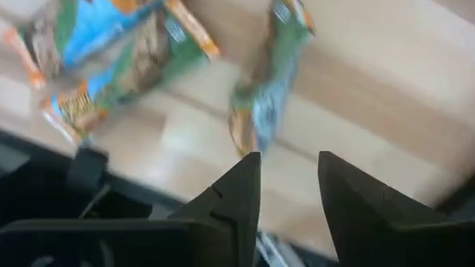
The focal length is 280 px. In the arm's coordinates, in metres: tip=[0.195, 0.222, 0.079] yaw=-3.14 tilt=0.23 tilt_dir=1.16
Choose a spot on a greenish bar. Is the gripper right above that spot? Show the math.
Greenish bar: at (269, 67)
Spot straight below the gripper: (292, 75)
Offset right in the image ≈ -0.014 m
Offset up in the image ≈ 0.007 m
Image right, in the arm's axes = (cos(yaw), sin(yaw)) = (cos(-3.14), sin(-3.14)) = (-1.000, -0.002)
Image up, in the arm's axes = (-sin(yaw), cos(yaw)) = (0.002, -1.000)
Move = offset right * image right + offset up * image up = -0.014 * (-1.000, -0.002) + 0.007 * (0.002, -1.000) = (0.014, -0.007) m
Goal = tip + move = (0.195, 0.222) + (0.014, -0.007) = (0.209, 0.215) m
Distance to move = sqrt(0.014^2 + (-0.007)^2) = 0.016 m
Lined up (within 0.02 m)? 0.016 < 0.02, so yes
